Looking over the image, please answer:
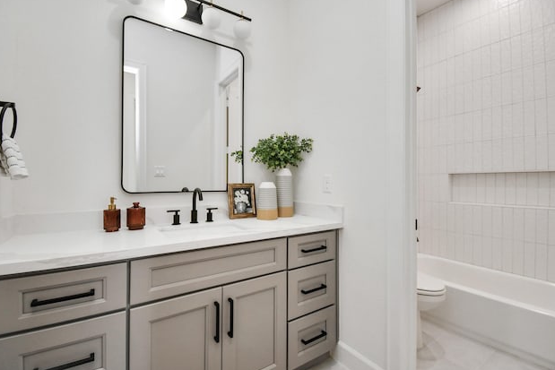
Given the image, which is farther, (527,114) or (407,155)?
(527,114)

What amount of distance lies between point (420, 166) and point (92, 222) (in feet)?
9.59

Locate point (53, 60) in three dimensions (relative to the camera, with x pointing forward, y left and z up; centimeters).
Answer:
(126, 108, 60)

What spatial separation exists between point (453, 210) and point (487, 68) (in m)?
1.31

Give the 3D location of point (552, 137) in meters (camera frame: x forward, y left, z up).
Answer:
(2.00, -2.07, 0.36)

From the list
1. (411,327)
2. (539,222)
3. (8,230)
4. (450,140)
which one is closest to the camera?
(8,230)

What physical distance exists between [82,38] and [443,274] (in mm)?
3260

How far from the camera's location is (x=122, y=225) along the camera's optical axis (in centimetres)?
139

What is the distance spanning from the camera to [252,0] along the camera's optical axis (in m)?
1.91

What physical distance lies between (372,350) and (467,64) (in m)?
2.59

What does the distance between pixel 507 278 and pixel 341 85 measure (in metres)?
2.10

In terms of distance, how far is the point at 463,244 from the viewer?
2468 mm

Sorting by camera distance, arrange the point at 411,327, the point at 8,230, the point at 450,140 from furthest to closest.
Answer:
1. the point at 450,140
2. the point at 411,327
3. the point at 8,230

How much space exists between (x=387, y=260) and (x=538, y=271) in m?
1.62

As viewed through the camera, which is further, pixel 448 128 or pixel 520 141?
pixel 448 128

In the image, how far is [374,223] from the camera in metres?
1.45

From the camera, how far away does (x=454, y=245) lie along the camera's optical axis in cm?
253

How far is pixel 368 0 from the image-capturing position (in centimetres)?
149

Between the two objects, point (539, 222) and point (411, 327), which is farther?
point (539, 222)

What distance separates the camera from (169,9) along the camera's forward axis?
4.85 feet

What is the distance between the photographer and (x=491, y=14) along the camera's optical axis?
2321 millimetres

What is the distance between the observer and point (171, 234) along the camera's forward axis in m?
1.28

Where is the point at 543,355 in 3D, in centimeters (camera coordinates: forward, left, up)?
(160, -161, -103)
